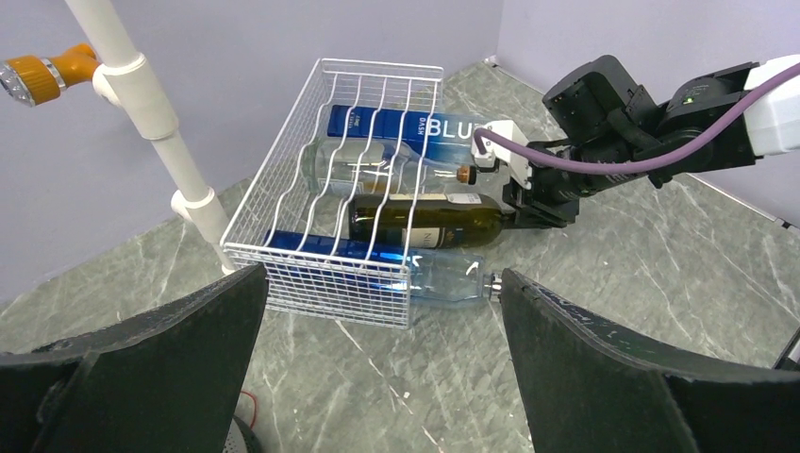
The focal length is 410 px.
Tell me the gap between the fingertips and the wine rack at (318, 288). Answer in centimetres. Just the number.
33.4
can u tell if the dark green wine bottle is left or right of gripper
right
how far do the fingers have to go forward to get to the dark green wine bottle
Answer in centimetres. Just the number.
25.5
